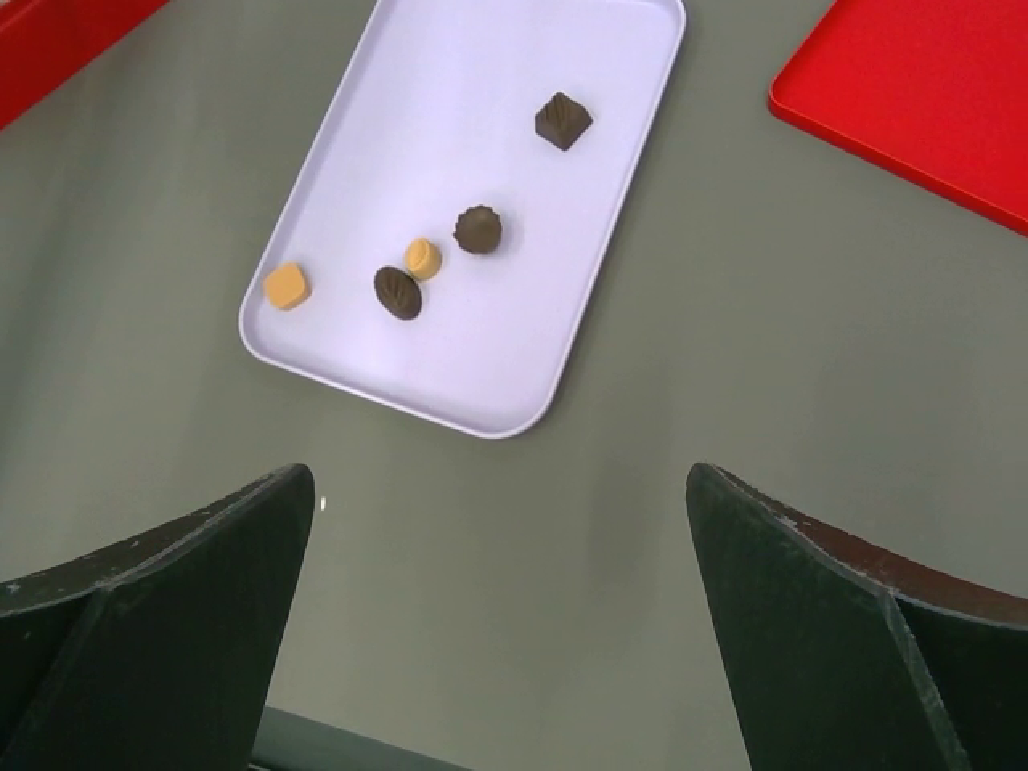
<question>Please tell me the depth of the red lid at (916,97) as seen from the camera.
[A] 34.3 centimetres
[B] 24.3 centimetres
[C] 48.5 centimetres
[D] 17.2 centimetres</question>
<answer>A</answer>
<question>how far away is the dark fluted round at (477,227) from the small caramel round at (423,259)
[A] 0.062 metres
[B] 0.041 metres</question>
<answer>B</answer>
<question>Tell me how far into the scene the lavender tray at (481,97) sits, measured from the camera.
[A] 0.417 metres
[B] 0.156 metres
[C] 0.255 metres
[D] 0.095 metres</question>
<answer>A</answer>
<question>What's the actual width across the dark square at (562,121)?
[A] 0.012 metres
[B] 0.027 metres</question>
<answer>B</answer>
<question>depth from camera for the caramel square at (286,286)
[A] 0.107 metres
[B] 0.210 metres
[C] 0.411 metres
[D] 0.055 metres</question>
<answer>C</answer>
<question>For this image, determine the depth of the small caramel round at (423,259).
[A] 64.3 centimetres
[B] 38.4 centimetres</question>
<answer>B</answer>
